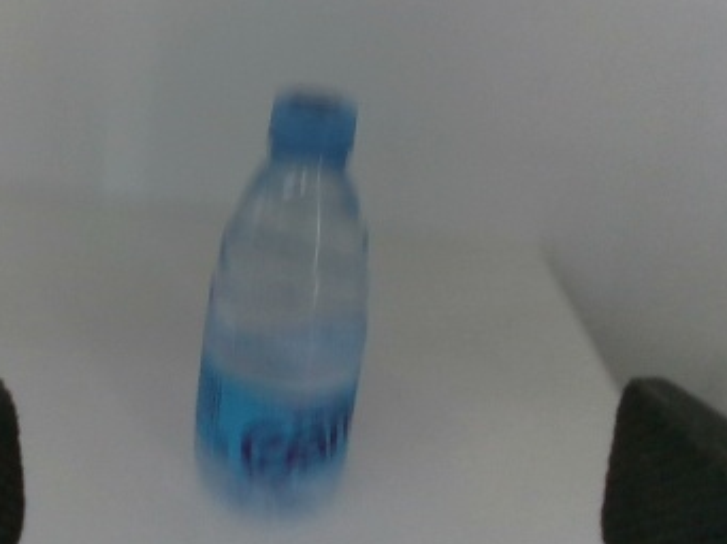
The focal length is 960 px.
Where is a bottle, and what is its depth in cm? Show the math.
Location: (286, 323)
Edges: (262, 505), (316, 95)
Span in pixels = √((316 − 262)² + (505 − 95)²) = 414 px
Actual span ≈ 16.4 cm
Distance = focal length × actual span / span in pixels = 960 × 16.4 / 414 = 38.0 cm
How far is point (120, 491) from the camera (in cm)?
39.5
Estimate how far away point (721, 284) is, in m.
0.671
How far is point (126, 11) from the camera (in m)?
0.598
